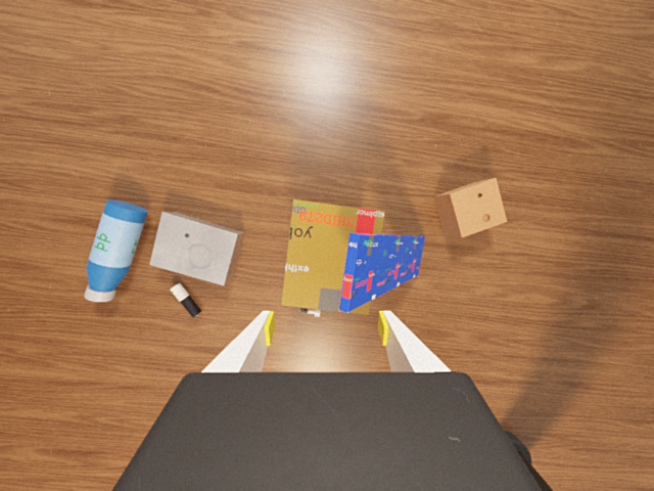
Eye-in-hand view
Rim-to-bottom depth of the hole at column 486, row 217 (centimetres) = 0.4
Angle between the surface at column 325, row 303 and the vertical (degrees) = 90
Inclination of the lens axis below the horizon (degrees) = 83
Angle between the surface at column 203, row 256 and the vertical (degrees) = 90
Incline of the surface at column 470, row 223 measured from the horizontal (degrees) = 0
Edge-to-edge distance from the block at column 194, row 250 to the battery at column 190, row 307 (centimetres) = 2.3
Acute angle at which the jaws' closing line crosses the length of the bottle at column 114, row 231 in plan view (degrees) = 68
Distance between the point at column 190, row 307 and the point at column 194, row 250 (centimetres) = 8.4
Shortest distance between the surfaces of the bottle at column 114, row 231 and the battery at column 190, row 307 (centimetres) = 5.7
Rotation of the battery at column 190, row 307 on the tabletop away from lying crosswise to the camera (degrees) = 55
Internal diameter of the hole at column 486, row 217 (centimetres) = 1.0
